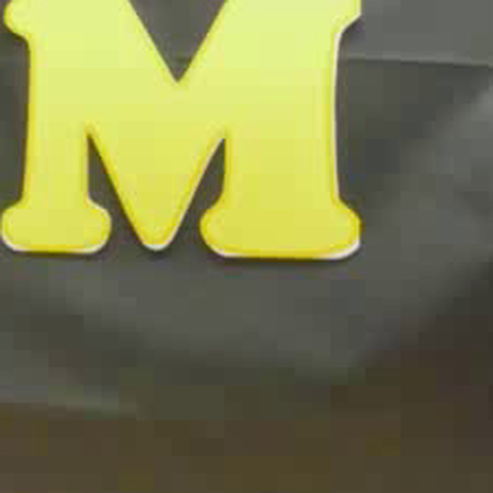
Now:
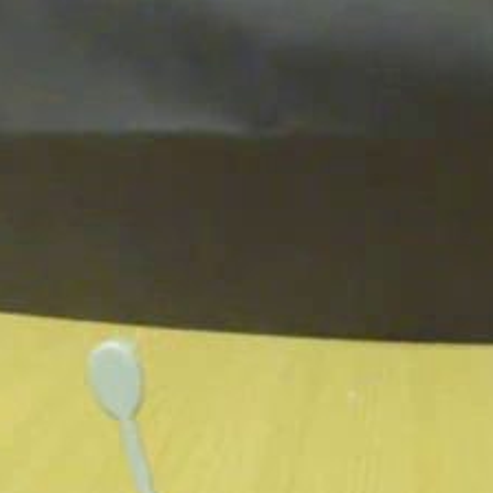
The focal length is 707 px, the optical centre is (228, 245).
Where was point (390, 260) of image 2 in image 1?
[238, 487]
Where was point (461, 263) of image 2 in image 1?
[287, 488]
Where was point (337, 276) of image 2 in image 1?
out of view
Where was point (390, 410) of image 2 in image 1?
out of view
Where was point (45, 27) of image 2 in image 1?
out of view
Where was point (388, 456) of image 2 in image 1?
out of view
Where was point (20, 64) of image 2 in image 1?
out of view
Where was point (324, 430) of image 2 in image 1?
out of view
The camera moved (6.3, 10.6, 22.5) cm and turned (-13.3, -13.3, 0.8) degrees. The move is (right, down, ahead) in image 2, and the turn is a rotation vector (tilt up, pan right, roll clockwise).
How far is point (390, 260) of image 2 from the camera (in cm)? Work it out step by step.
In image 1: (238, 487)
Lens distortion: too large to triangulate
Depth by eye ≈ 49.7 cm
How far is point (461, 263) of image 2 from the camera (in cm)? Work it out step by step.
In image 1: (287, 488)
Lens distortion: too large to triangulate
Depth by eye ≈ 48.4 cm
